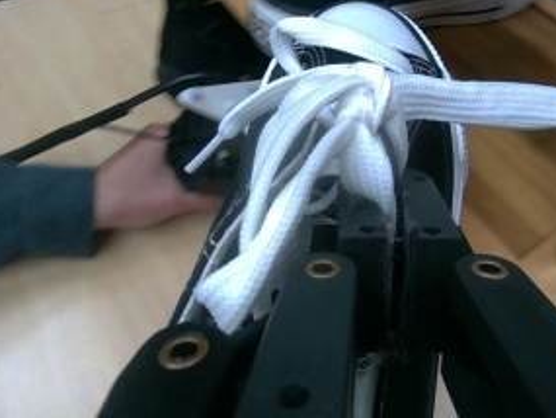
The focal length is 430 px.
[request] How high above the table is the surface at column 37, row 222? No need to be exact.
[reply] around 6 cm
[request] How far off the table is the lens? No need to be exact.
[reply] around 36 cm
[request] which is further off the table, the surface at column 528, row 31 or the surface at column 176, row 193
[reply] the surface at column 528, row 31
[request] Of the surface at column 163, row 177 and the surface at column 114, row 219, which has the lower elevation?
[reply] the surface at column 114, row 219
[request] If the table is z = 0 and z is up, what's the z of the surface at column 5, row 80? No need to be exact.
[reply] around 0 cm
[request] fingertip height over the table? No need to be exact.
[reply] around 26 cm
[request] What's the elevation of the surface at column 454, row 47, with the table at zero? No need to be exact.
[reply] around 18 cm
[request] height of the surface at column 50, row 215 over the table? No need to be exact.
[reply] around 7 cm
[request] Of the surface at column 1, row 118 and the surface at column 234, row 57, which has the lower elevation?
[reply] the surface at column 1, row 118
